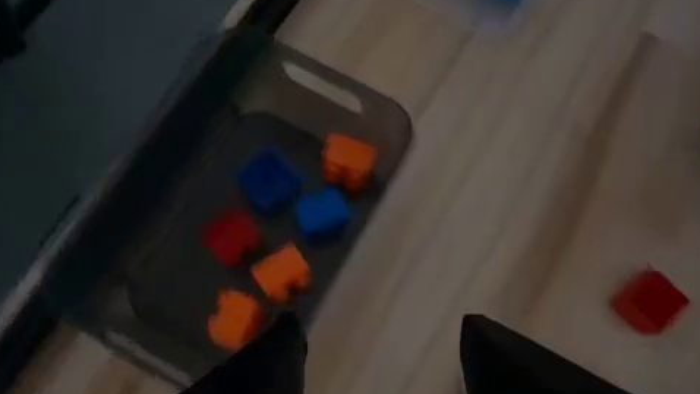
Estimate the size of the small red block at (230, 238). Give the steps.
Physical size ~ 3.0 cm
Edge pixels: (213, 251), (252, 222)
Size in pixels = sqrt((252 - 213)**2 + (251 - 222)**2) = 49 px
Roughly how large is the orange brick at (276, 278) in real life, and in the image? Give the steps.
Physical size ~ 3.1 cm
Edge pixels: (262, 288), (304, 261)
Size in pixels = sqrt((304 - 262)**2 + (288 - 261)**2) = 50 px
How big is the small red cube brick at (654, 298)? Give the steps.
Physical size ~ 3.7 cm
Edge pixels: (628, 324), (670, 283)
Size in pixels = sqrt((670 - 628)**2 + (324 - 283)**2) = 59 px
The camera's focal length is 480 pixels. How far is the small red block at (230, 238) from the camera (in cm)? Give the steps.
Distance = focal length * physical size / size in pixels = 480 * 3.0 / 49 = 29.4 cm
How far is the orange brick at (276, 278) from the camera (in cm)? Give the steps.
Distance = focal length * physical size / size in pixels = 480 * 3.1 / 50 = 29.8 cm
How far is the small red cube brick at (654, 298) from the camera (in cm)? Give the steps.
Distance = focal length * physical size / size in pixels = 480 * 3.7 / 59 = 30.1 cm
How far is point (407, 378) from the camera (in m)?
0.319
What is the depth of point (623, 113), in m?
0.363
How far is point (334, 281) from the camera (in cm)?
33.1
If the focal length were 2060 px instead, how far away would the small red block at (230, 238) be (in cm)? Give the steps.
Distance = focal length * physical size / size in pixels = 2060 * 3.0 / 49 = 126.1 cm
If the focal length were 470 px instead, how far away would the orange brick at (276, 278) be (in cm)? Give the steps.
Distance = focal length * physical size / size in pixels = 470 * 3.1 / 50 = 29.1 cm
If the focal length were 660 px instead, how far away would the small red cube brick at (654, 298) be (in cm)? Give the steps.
Distance = focal length * physical size / size in pixels = 660 * 3.7 / 59 = 41.4 cm
